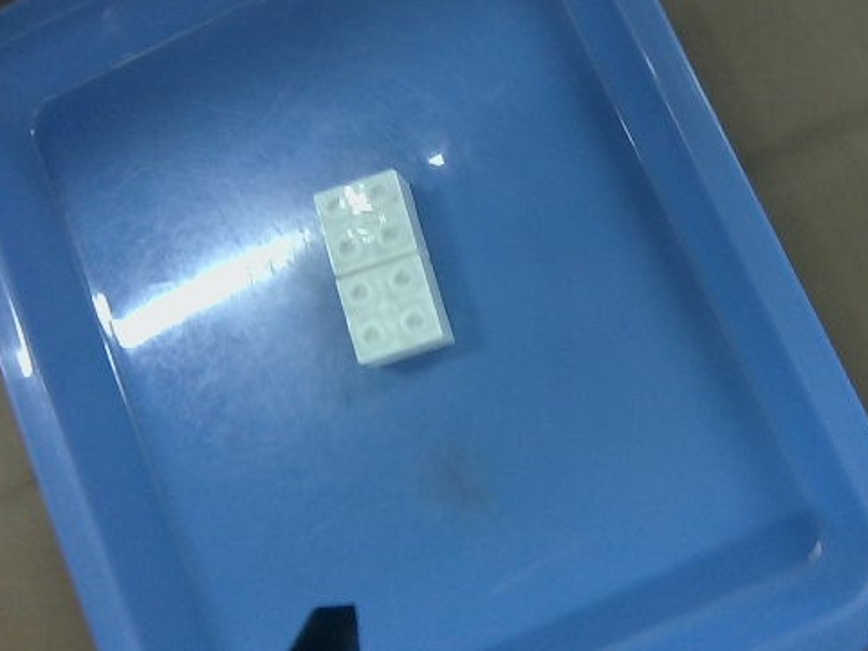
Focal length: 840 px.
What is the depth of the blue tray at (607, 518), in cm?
28.8
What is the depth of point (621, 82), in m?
0.310
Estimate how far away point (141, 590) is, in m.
0.293
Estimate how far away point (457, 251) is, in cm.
31.8
